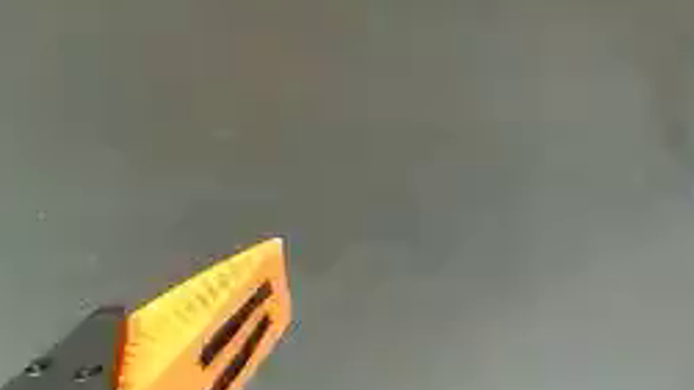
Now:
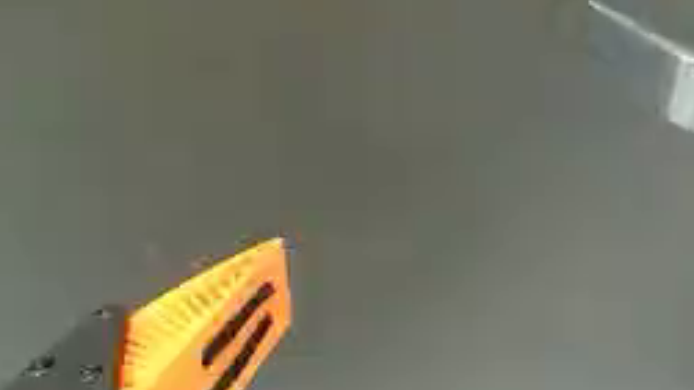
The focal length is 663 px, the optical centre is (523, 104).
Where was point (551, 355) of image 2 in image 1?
[584, 372]
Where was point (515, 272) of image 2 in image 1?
[543, 284]
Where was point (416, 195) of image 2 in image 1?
[420, 199]
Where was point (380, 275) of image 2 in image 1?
[381, 290]
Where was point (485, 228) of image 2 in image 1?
[506, 236]
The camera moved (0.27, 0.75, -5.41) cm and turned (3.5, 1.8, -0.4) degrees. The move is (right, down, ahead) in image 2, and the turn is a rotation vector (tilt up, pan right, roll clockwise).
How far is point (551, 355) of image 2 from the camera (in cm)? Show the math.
In image 1: (584, 372)
Lens distortion: small
Corrected for the turn = (584, 372) rotated by (-3.5, -1.8, 0.4) degrees = (562, 420)
Parallax in y = 420 − 355 = 65 px
Pixels from centre = 420 − 104 = 316 px
Depth = (focal length × move down − pixels from centre × move ahead) ÷ parallax = (663 × 0.75 − 316 × (-5.41)) ÷ 65 = (497.25 − (-1709.56)) ÷ 65 = 2206.81 ÷ 65 = 34.0 cm
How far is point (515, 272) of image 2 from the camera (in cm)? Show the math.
In image 1: (543, 284)
Lens distortion: small
Corrected for the turn = (543, 284) rotated by (-3.5, -1.8, 0.4) degrees = (521, 328)
Parallax in y = 328 − 272 = 56 px
Pixels from centre = 328 − 104 = 224 px
Depth = (focal length × move down − pixels from centre × move ahead) ÷ parallax = (663 × 0.75 − 224 × (-5.41)) ÷ 56 = (497.25 − (-1211.84)) ÷ 56 = 1709.09 ÷ 56 = 30.5 cm
